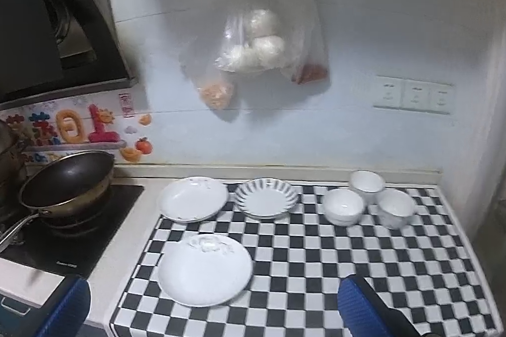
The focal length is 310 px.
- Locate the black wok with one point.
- (68, 187)
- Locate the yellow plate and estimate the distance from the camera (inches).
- There isn't a yellow plate in this view.
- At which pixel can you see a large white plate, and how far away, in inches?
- (205, 270), 27.4in
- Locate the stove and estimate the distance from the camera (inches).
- (51, 232), 33.4in
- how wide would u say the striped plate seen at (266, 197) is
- 7.1in
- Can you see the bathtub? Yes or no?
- no
